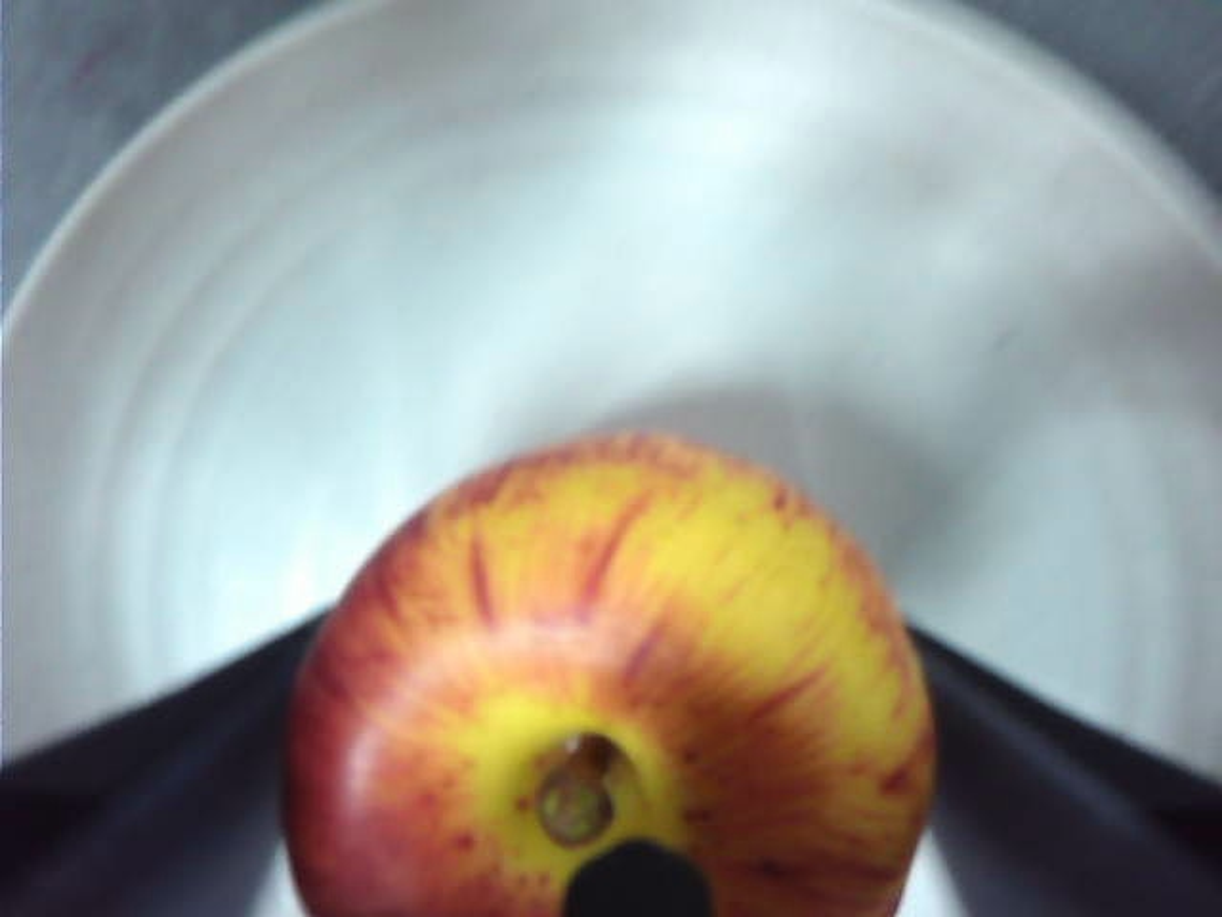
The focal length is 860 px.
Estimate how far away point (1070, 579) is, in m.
0.138
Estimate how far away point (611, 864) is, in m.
0.067
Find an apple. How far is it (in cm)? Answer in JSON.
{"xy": [611, 671], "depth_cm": 7.5}
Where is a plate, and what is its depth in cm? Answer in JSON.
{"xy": [575, 251], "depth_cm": 14.0}
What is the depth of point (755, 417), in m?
0.140
